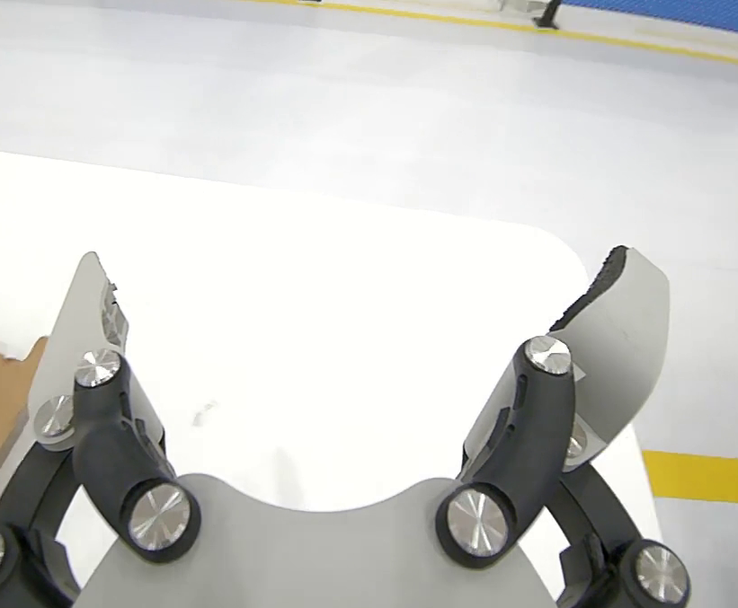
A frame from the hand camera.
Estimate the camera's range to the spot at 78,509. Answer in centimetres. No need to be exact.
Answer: 26 centimetres
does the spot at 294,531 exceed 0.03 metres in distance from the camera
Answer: yep
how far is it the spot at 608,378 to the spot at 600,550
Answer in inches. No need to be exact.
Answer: 1 inch
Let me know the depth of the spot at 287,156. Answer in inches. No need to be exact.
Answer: 59 inches
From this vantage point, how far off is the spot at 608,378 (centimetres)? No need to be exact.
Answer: 9 centimetres
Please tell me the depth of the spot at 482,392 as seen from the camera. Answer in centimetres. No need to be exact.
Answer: 33 centimetres
